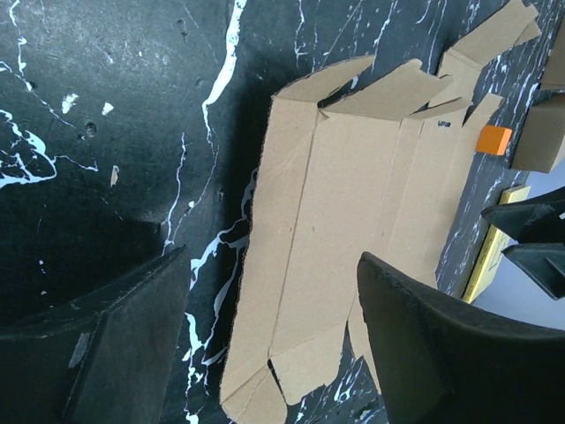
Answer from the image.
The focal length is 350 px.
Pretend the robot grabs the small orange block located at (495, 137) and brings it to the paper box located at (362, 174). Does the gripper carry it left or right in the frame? left
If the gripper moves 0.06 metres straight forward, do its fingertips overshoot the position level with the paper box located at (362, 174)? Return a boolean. false
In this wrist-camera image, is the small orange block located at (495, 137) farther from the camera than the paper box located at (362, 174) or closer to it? farther
